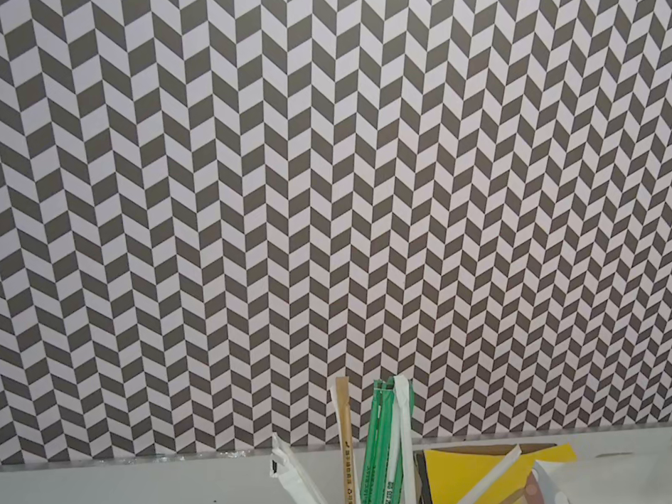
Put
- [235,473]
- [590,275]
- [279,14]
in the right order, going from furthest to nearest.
[590,275] > [235,473] > [279,14]

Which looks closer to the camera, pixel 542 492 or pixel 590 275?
pixel 542 492

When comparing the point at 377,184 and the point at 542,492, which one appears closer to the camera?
the point at 542,492

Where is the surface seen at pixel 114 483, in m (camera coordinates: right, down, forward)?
(-0.260, 0.262, 0.571)

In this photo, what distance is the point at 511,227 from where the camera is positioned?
2.057 ft

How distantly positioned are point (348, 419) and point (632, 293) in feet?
1.75

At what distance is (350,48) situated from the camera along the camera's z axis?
564mm

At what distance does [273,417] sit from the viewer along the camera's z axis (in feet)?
2.13

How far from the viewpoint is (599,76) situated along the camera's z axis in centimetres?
59.5

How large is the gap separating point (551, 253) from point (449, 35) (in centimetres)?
29.0

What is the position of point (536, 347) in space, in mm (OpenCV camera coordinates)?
(307, 135, 669)

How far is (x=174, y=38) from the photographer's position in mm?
554

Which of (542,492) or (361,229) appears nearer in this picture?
(542,492)

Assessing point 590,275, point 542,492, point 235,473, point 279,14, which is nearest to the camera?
point 542,492

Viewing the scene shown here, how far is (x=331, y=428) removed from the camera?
660 mm

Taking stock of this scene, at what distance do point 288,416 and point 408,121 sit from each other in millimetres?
393

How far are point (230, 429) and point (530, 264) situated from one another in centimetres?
47.0

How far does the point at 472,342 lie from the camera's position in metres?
0.65

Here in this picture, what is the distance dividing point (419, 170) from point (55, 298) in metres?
0.45

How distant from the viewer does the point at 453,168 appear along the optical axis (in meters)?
0.60

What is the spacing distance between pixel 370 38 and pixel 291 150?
140 mm

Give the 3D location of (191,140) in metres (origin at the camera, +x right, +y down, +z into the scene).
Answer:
(-0.146, -0.103, 0.574)

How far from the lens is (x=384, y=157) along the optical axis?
59.2 centimetres
